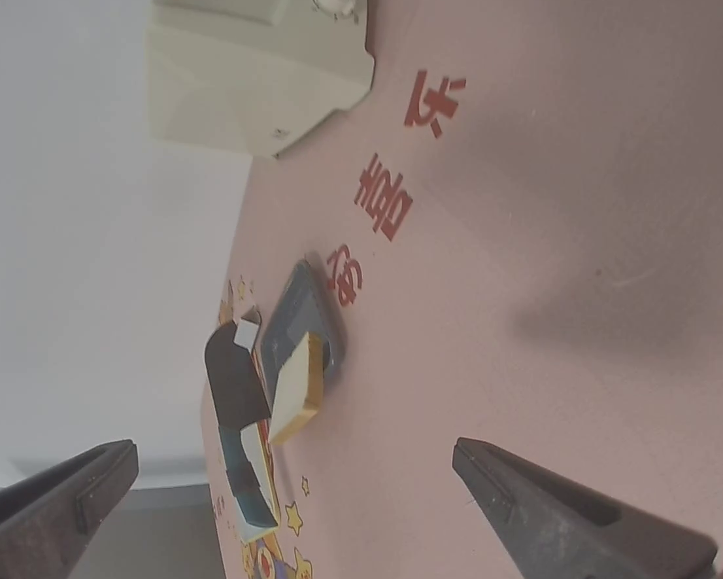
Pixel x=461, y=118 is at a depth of 16 centimetres.
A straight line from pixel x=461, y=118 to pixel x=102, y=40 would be 44 centimetres long.
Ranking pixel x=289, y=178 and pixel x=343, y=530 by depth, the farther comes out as pixel x=289, y=178.
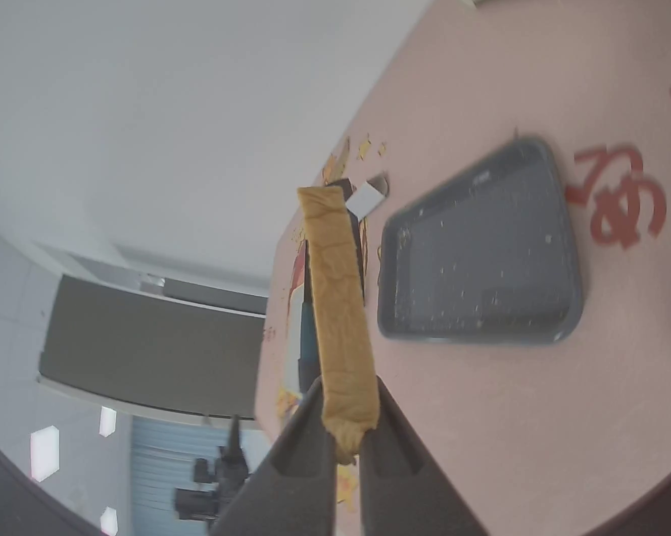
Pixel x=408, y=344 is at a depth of 19 centimetres.
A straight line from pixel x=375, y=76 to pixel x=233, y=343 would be 116 centimetres long.
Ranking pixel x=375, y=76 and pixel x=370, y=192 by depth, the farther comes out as pixel x=375, y=76.
